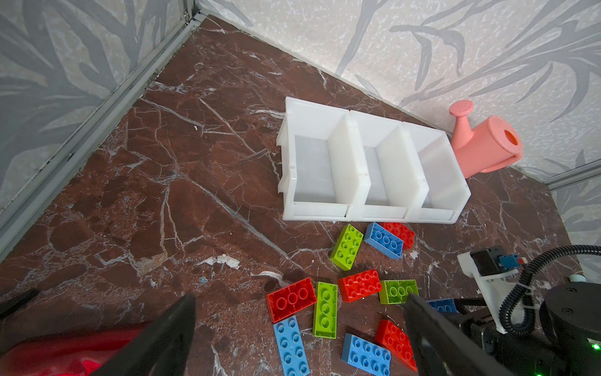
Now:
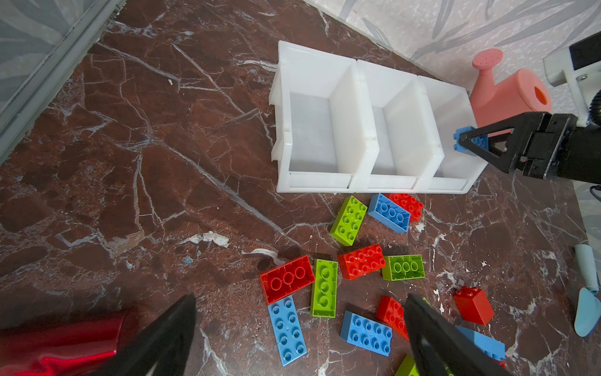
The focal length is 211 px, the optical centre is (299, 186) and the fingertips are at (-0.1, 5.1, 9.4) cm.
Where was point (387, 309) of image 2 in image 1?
[385, 332]
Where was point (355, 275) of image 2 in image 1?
[354, 298]
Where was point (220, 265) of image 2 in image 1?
[231, 286]
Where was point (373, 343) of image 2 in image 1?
[373, 365]
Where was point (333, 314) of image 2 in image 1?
[334, 335]
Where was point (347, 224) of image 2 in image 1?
[345, 249]
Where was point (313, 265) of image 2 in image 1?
[315, 288]
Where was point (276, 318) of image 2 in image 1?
[280, 337]
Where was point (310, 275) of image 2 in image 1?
[312, 296]
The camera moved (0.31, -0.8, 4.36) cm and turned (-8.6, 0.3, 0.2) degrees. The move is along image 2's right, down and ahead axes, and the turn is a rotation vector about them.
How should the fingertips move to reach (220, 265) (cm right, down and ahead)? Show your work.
Match in image 1: (231, 286)
Lens distortion: small, but non-square pixels can throw off triangulation
Estimated depth ≈ 25.6 cm
Right of the camera ≈ -9.5 cm
Down from the camera ≈ 8.9 cm
From the fingertips = (right, down, depth) - fingertips = (-9.5, 8.9, 25.6) - (-0.1, 5.1, 9.4) = (-9.4, 3.8, 16.2) cm
Between the fingers? no
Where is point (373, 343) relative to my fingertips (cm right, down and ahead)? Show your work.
Match in image 1: (373, 365)
Lens distortion: small
Without the rotation = (373, 365) rotated by (8.6, -0.3, -0.2) degrees = (365, 316)
Parallax in y = 316 - 343 = -27 px
Pixels from centre = 316 - 186 = 130 px
Depth = (focal length · move down - pixels from centre · move ahead) / parallax = (211 · (-0.8) - 130 · 4.36) / (-27) = (-168.8 - 566.8) / (-27) = -735.6 / (-27) = 27.2 cm
Right of the camera ≈ 9.7 cm
Down from the camera ≈ 18.9 cm
From the fingertips = (right, down, depth) - fingertips = (9.7, 18.9, 27.2) - (-0.1, 5.1, 9.4) = (9.8, 13.8, 17.8) cm
Between the fingers? no
